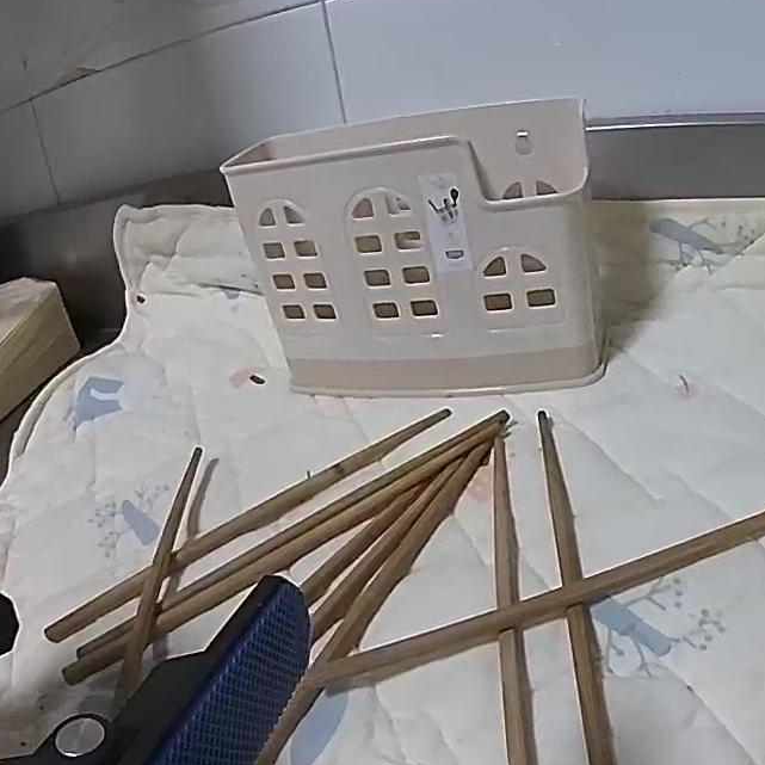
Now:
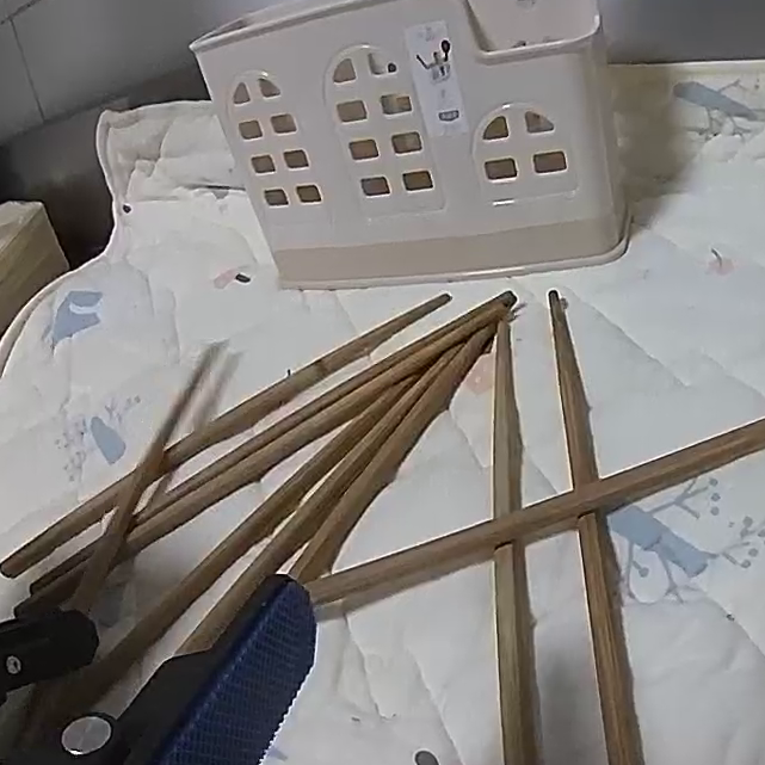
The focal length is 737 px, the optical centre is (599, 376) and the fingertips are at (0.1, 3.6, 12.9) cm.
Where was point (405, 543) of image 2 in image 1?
[423, 627]
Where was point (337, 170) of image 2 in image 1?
[352, 293]
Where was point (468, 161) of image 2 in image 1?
[469, 294]
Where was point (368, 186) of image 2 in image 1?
[379, 310]
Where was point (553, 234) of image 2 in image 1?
[541, 359]
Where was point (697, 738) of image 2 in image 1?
out of view
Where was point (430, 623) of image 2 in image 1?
[446, 692]
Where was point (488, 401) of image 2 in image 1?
[488, 508]
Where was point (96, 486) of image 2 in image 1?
[133, 565]
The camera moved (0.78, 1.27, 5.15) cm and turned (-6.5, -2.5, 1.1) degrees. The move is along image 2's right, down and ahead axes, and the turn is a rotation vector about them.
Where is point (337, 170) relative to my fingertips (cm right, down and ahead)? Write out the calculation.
Match in image 1: (352, 293)
Lens distortion: too large to triangulate
Depth by eye ≈ 32.2 cm
Right of the camera ≈ -12.4 cm
Down from the camera ≈ -9.7 cm
From the fingertips = (right, down, depth) - fingertips = (-12.4, -9.7, 32.2) - (0.1, 3.6, 12.9) = (-12.5, -13.3, 19.3) cm
If I closed now, would that point be between the fingertips? no
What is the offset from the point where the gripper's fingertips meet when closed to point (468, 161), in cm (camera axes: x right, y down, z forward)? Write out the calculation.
Match in image 1: (469, 294)
Lens distortion: too large to triangulate
Depth by eye ≈ 31.3 cm
Right of the camera ≈ -5.8 cm
Down from the camera ≈ -9.5 cm
From the fingertips = (right, down, depth) - fingertips = (-5.8, -9.5, 31.3) - (0.1, 3.6, 12.9) = (-5.9, -13.1, 18.4) cm
If I closed now, would that point be between the fingertips? no
